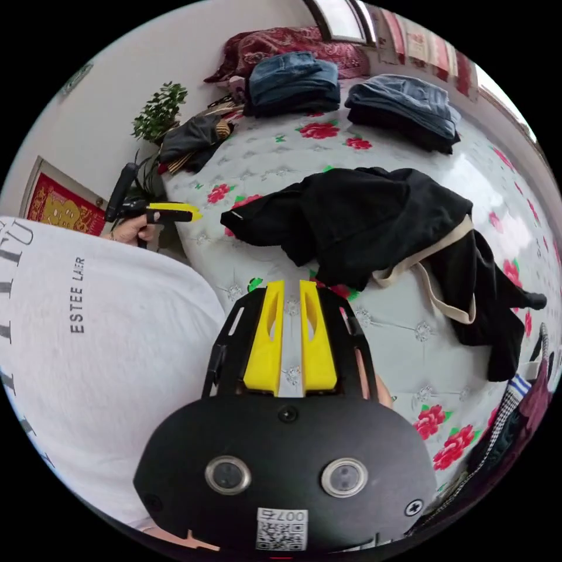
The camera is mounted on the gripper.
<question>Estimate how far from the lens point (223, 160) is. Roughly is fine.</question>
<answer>503 mm</answer>
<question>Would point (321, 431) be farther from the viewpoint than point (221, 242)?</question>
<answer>no</answer>
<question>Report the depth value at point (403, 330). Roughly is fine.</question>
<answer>230 mm</answer>
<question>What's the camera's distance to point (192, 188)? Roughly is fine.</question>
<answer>501 mm</answer>
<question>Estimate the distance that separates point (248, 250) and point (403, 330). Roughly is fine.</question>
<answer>340 mm</answer>
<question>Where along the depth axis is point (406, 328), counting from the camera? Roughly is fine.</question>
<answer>229 mm</answer>
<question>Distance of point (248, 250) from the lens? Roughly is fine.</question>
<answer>347 mm</answer>
